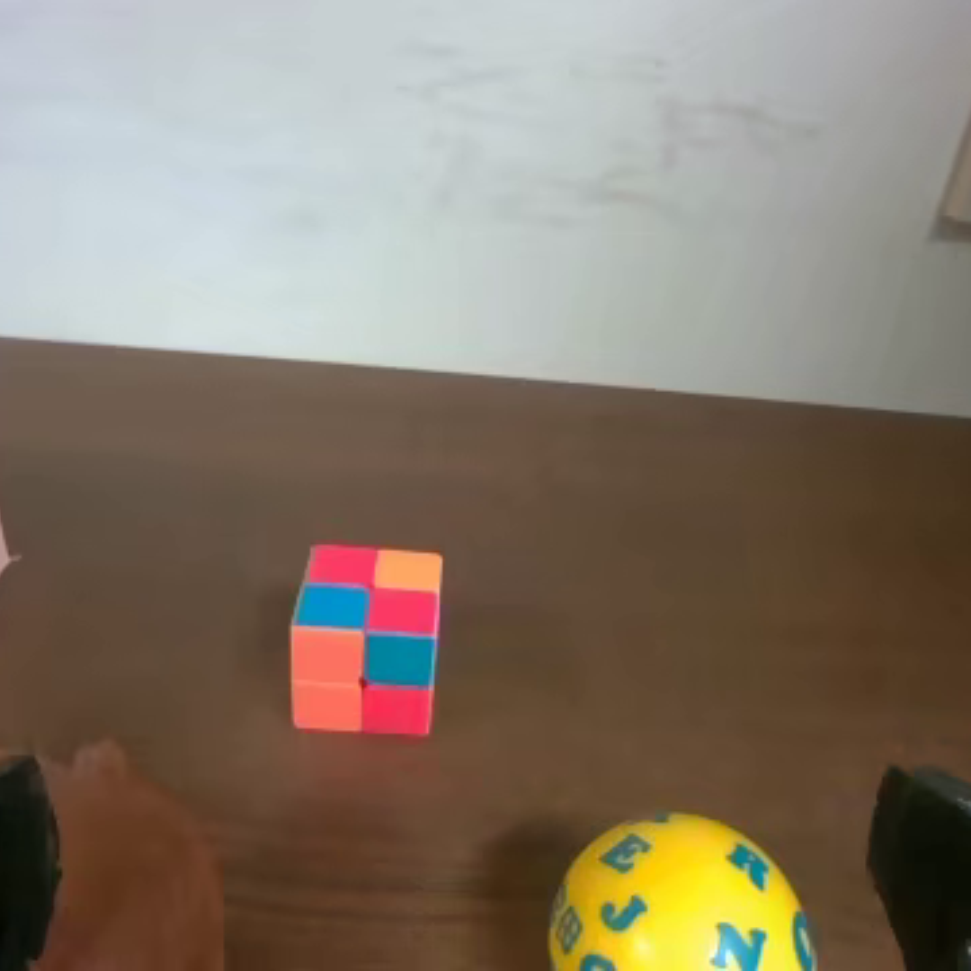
**Question:** Tell me how to nudge the arm so it's aiming right at the yellow letter ball at pixel 678,894. I need it in cm. Format: JSON Use signs: + is right and up.
**Answer:** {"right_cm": 4.8, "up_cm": -10.4}

**Question:** I'd like the distance from the camera to the yellow letter ball at pixel 678,894. I need it in cm. Format: JSON
**Answer:** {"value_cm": 20.7}

**Question:** How far past the fingertips, in the pointing direction, is the colour cube at pixel 365,624? I need it in cm. Format: JSON
**Answer:** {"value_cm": 18.6}

**Question:** Should the jaws be shifted right to match up with the colour cube at pixel 365,624? Format: JSON
**Answer:** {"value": false}

